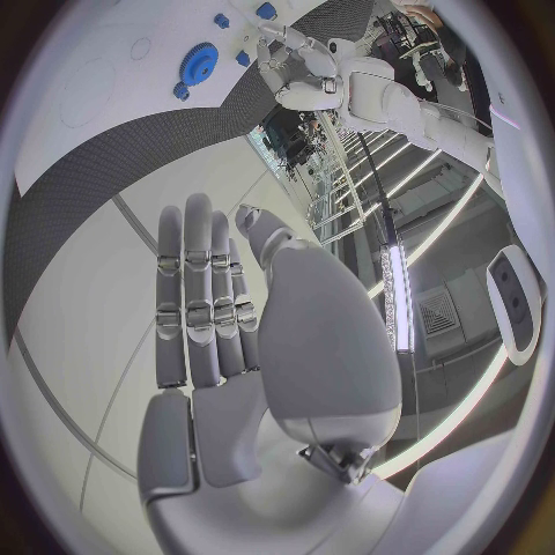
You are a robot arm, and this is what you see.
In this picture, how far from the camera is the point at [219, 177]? 43.8 inches.
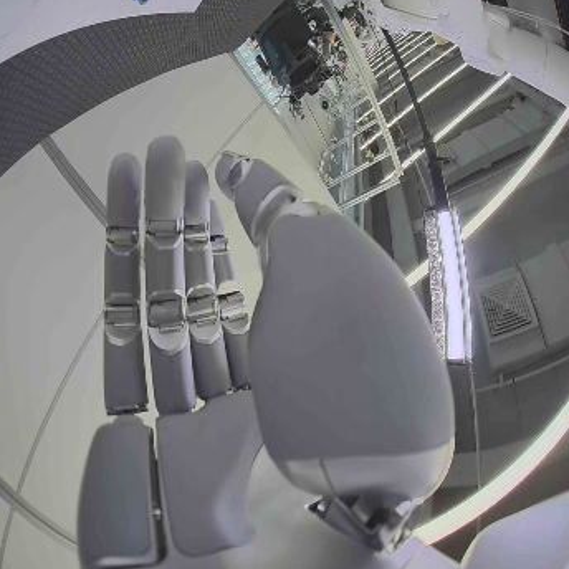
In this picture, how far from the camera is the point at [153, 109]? 34.6 inches.
